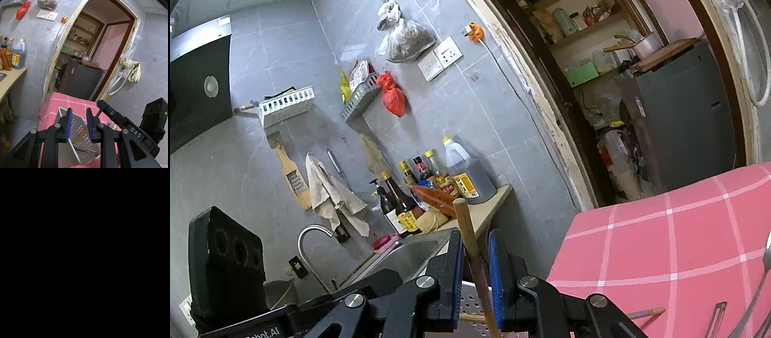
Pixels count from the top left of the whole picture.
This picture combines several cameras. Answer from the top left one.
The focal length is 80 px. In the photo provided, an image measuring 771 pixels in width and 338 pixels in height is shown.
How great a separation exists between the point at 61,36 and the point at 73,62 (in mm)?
751

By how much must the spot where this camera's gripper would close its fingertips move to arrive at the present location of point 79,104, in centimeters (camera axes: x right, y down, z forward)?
(-1.8, 7.5, 31.5)

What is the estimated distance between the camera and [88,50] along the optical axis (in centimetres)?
189.1

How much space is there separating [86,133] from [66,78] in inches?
51.10

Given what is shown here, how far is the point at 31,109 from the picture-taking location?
77.3cm

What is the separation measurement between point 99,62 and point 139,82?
988 mm

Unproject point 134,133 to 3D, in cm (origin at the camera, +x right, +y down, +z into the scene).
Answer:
(7.0, 6.4, 7.6)

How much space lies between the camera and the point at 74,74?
117.2cm

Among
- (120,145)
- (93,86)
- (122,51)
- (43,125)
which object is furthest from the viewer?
(93,86)

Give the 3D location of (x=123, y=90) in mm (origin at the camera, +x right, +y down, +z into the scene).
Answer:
(492, 76, 891)

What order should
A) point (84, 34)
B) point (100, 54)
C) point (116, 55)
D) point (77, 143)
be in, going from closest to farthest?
1. point (77, 143)
2. point (116, 55)
3. point (100, 54)
4. point (84, 34)

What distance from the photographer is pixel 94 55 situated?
1836mm

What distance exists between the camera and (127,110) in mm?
770

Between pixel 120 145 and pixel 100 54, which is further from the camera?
pixel 100 54

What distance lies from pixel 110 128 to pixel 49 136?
0.205 ft

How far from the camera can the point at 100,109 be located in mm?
150

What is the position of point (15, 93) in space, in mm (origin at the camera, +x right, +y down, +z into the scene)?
(-728, 83, 609)

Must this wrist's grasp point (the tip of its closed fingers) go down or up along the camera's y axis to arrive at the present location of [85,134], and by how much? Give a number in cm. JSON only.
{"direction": "down", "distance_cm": 7.8}

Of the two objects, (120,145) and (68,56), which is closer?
(120,145)

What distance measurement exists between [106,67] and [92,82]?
37.1cm

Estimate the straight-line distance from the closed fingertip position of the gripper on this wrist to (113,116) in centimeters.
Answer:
6.3

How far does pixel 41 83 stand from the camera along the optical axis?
27.18 inches

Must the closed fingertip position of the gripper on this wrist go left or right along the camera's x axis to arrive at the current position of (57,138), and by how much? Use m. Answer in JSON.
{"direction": "left", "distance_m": 0.017}

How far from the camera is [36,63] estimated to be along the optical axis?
1.931 ft

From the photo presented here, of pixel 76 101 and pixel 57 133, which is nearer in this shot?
pixel 57 133

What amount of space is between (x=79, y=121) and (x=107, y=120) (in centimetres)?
31.7

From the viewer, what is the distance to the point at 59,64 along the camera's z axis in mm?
1847
